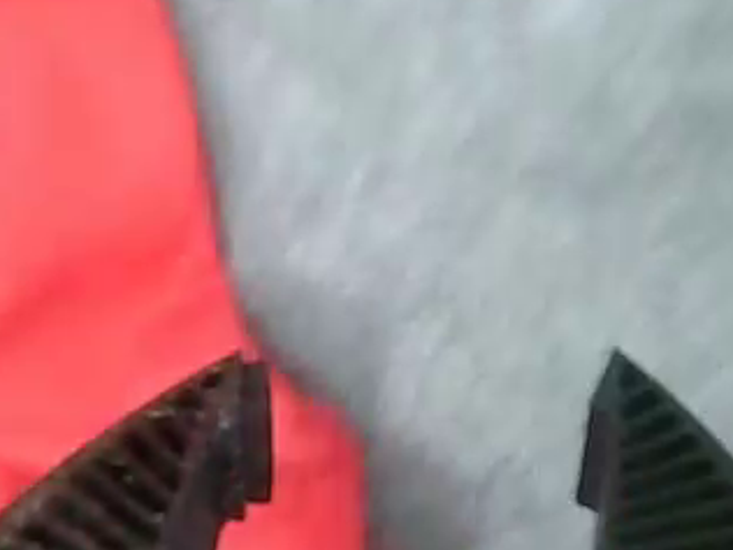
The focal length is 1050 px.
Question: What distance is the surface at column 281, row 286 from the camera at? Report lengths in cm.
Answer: approximately 19 cm

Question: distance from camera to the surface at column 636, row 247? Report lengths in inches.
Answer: approximately 7 in

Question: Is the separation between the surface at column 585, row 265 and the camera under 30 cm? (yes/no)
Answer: yes

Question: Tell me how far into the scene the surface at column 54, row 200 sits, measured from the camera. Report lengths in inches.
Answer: approximately 7 in

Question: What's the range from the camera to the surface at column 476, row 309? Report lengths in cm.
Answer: approximately 19 cm

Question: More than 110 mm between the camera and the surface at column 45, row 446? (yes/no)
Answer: yes

